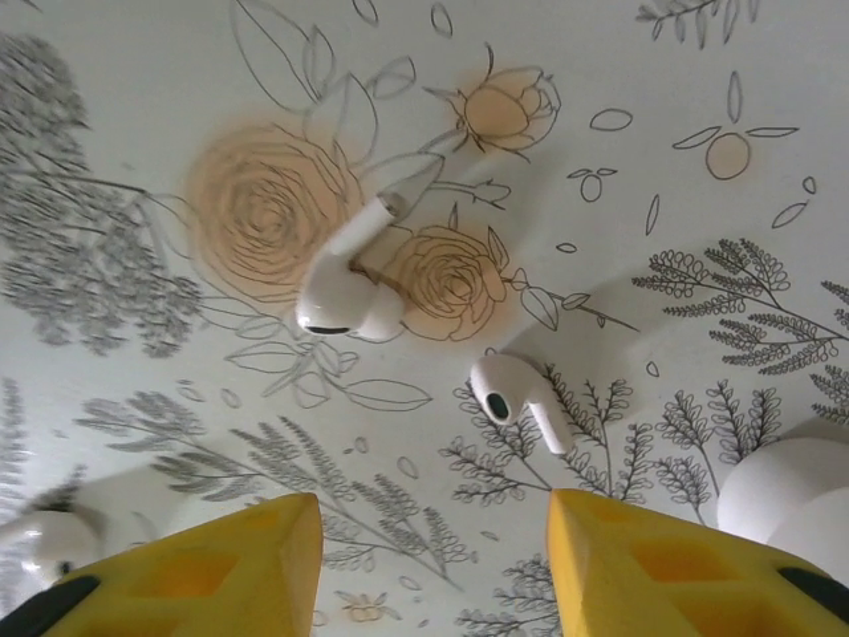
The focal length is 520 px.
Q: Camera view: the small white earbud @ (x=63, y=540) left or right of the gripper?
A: left
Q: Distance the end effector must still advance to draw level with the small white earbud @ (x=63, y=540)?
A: approximately 0.028 m
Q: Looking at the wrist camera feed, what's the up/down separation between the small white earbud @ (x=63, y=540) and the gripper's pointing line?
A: 0.037 m down
